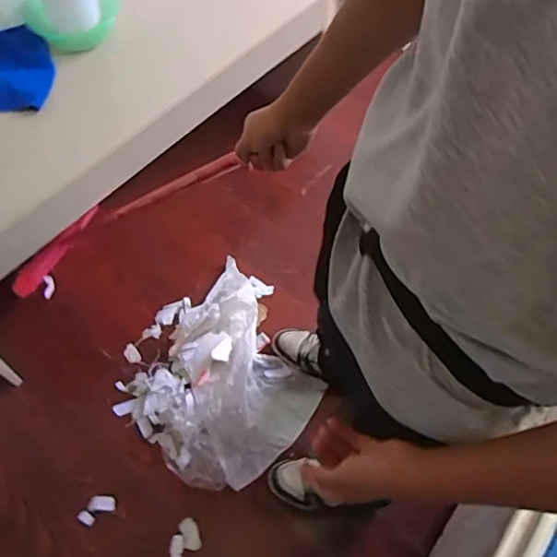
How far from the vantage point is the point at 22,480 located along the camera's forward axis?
119.8cm

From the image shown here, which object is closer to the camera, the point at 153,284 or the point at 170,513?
the point at 170,513

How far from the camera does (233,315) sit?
1.35 meters

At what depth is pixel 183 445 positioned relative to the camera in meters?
1.21

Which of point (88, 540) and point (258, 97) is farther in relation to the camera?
point (258, 97)

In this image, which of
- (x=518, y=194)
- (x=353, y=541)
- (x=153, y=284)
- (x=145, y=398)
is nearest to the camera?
(x=518, y=194)

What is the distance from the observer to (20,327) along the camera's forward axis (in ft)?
4.36

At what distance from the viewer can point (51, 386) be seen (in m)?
1.32

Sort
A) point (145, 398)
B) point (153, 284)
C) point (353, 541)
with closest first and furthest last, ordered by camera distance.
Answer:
point (353, 541) → point (145, 398) → point (153, 284)

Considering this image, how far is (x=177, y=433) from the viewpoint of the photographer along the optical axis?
1.22 meters

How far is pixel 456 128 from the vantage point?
25.4 centimetres

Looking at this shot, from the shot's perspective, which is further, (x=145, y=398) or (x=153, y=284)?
(x=153, y=284)

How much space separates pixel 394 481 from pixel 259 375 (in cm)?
85.6

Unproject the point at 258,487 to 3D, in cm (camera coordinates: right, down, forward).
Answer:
(-4.5, 47.5, 117.8)

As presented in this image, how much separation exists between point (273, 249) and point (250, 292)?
6.28 inches

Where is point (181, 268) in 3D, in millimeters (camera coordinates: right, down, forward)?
(-282, -28, 1498)

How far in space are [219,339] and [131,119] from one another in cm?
56.8

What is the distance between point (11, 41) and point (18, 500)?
40.48 inches

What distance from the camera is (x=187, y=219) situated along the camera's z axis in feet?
4.99

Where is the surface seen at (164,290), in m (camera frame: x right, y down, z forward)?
(-0.324, 0.035, 1.474)

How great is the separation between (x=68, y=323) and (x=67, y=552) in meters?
0.55

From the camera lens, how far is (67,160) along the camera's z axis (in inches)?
38.80

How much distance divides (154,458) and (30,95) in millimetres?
862
